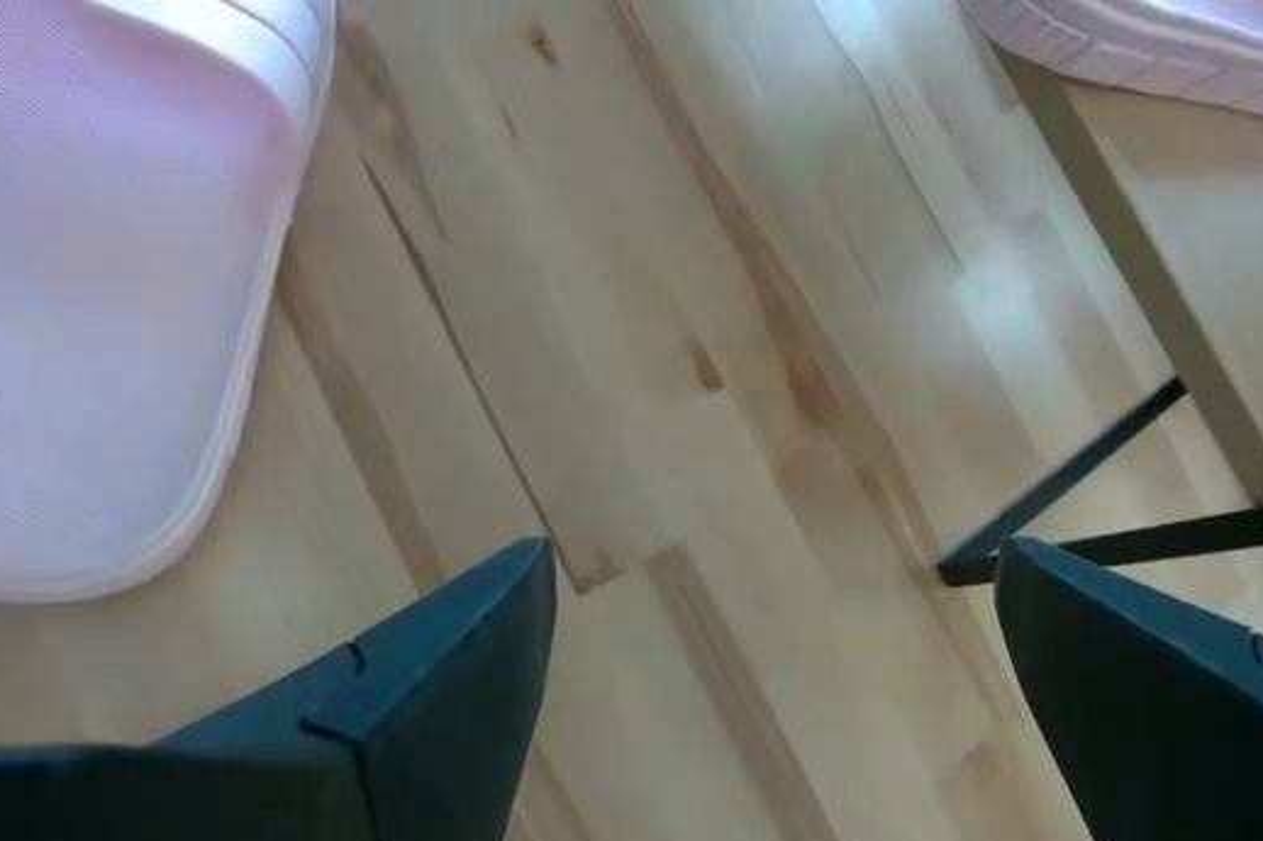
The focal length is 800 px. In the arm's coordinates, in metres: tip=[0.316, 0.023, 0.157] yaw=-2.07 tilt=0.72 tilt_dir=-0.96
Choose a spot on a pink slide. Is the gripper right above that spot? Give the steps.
Pink slide: at (132, 106)
Going straight down, the gripper lands at: (570, 625)
Error right in the image ~ -0.137 m
Error up in the image ~ 0.137 m
Image right, in the arm's axes = (cos(yaw), sin(yaw)) = (cos(-2.07), sin(-2.07)) = (-0.479, -0.878)
Image up, in the arm's axes = (-sin(yaw), cos(yaw)) = (0.878, -0.479)
Move = error right * image right + error up * image up = -0.137 * (-0.479, -0.878) + 0.137 * (0.878, -0.479) = (0.186, 0.055) m
Target = tip + move = (0.316, 0.023) + (0.186, 0.055) = (0.502, 0.078) m
Distance to move = sqrt(0.186**2 + 0.055**2) = 0.194 m
Lined up (within 0.02 m)? 0.194 >= 0.02, so no
